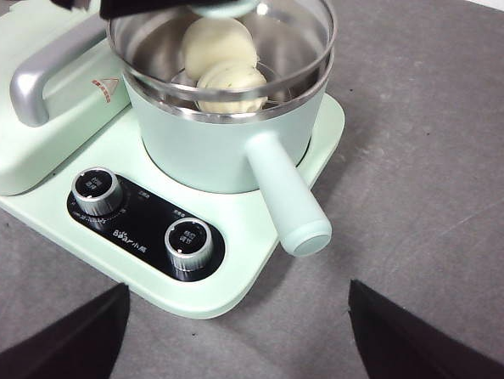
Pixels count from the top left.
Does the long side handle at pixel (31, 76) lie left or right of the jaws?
Should be left.
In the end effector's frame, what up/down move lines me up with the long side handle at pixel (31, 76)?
Move the gripper 5.7 centimetres up.
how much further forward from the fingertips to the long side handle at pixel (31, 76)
About 19.2 centimetres.
